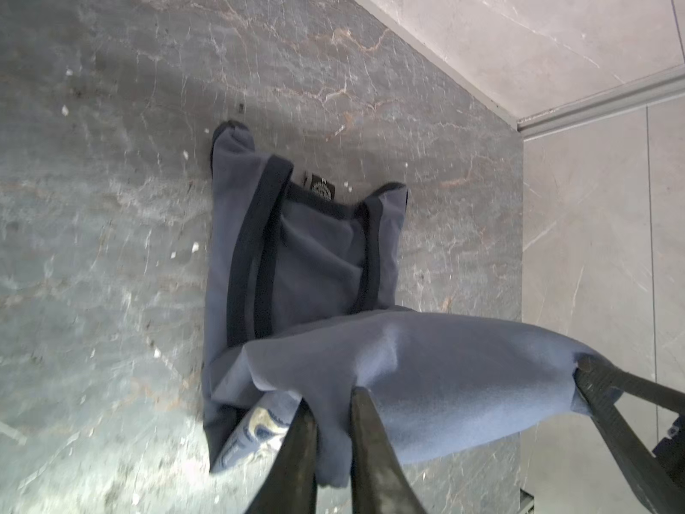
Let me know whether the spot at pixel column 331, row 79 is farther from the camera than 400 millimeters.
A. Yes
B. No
B. No
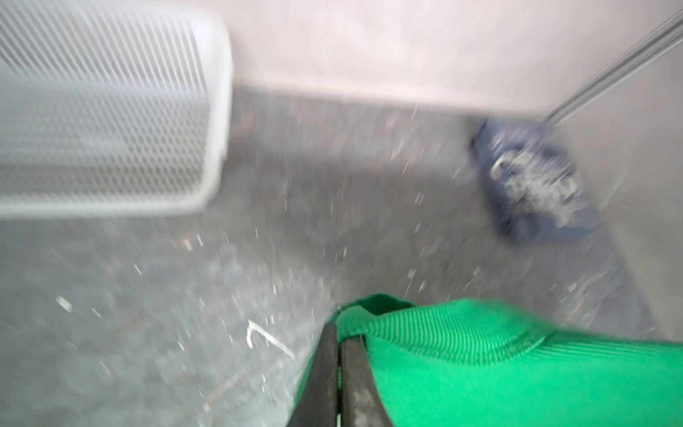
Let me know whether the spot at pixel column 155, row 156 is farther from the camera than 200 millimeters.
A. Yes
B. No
A. Yes
